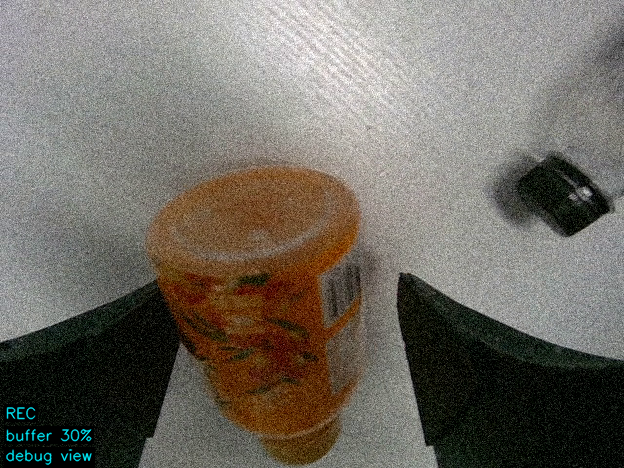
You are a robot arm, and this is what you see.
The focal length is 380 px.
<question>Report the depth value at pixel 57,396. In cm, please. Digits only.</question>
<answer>7.2</answer>
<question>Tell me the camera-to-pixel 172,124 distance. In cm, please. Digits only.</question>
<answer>14.3</answer>
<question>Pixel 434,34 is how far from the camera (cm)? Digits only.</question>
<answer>14.1</answer>
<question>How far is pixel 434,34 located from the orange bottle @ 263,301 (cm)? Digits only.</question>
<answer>11.7</answer>
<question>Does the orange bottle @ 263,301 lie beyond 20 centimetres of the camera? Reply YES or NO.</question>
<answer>NO</answer>
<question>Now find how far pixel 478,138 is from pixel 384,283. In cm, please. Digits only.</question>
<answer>7.2</answer>
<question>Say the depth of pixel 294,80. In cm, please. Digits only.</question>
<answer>14.2</answer>
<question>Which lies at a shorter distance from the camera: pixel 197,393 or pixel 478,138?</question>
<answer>pixel 478,138</answer>
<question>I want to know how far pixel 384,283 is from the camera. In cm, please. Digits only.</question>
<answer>17.3</answer>
